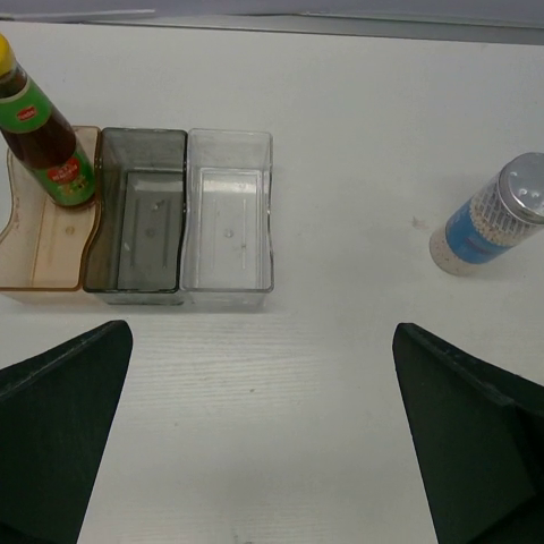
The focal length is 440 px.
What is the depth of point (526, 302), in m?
0.47
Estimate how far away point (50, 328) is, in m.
0.42
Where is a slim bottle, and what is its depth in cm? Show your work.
Position in the image: (37, 133)
Endpoints: (3, 134), (49, 99)
Apparent size = sqrt((49 - 3)**2 + (134 - 99)**2) = 58 px
True size ~ 4.3 cm
Depth = focal length * true size / apparent size = 440 * 4.3 / 58 = 32.6 cm
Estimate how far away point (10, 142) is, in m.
0.34
